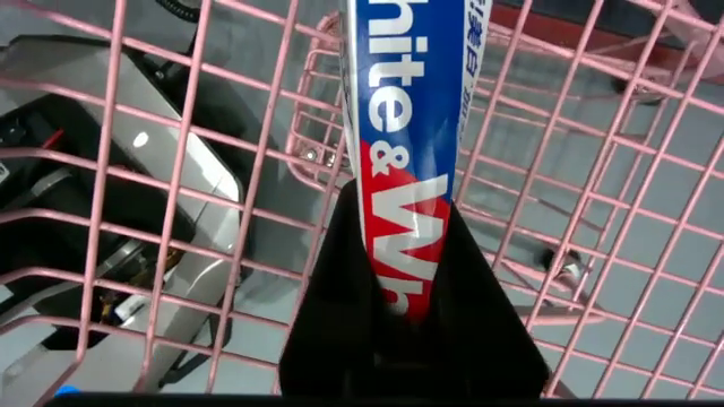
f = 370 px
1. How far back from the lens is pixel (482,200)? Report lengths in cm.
That's 69.3 cm.
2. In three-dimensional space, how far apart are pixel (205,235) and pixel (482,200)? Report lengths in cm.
48.2 cm or so.
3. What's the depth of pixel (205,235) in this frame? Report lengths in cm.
Looks like 51.7 cm.
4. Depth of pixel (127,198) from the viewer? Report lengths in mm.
The camera is 518 mm from pixel (127,198).
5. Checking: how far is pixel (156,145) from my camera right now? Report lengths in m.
0.494 m, roughly.
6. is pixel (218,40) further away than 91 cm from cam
no
